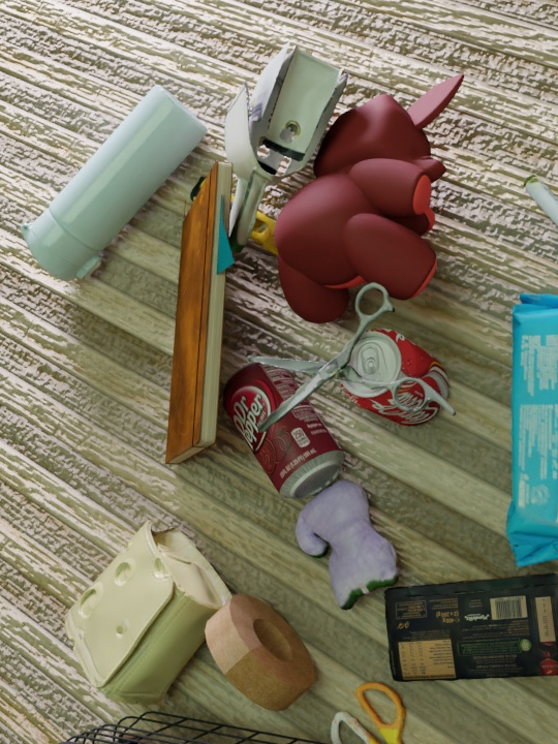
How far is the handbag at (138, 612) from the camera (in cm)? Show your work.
Edges: (202, 554), (90, 682)
Actual size ≈ 14.4 cm
Size in pixels = √((202 - 90)² + (682 - 554)²) = 170 px
Focal length ≈ 950 px
Distance from the camera = focal length · actual size / size in pixels = 950 · 14.4 / 170 = 80.5 cm
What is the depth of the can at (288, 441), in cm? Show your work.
Edges: (242, 367), (324, 489)
Actual size ≈ 12.4 cm
Size in pixels = √((324 - 242)² + (489 - 367)²) = 147 px
Distance from the camera = focal length · actual size / size in pixels = 950 · 12.4 / 147 = 80.1 cm
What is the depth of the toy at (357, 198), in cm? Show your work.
Edges: (461, 76), (307, 320)
Actual size ≈ 23.9 cm
Size in pixels = √((461 - 307)² + (320 - 76)²) = 289 px
Distance from the camera = focal length · actual size / size in pixels = 950 · 23.9 / 289 = 78.6 cm
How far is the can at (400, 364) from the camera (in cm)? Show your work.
Edges: (347, 363), (455, 410)
Actual size ≈ 9.3 cm
Size in pixels = √((455 - 347)² + (410 - 363)²) = 118 px
Distance from the camera = focal length · actual size / size in pixels = 950 · 9.3 / 118 = 74.9 cm
